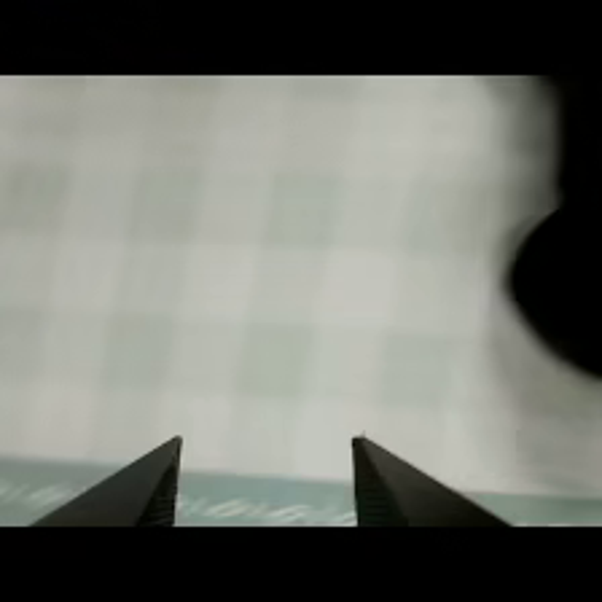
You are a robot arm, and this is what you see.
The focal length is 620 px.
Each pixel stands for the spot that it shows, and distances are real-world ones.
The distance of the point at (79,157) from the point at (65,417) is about 6.1 inches.
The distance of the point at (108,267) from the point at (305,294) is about 4.6 inches.
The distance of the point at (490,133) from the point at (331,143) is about 3.4 inches.
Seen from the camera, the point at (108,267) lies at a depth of 14.2 inches.
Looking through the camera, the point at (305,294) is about 13.6 inches away.
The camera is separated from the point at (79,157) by 14.4 inches.
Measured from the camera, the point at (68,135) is 14.4 inches away.
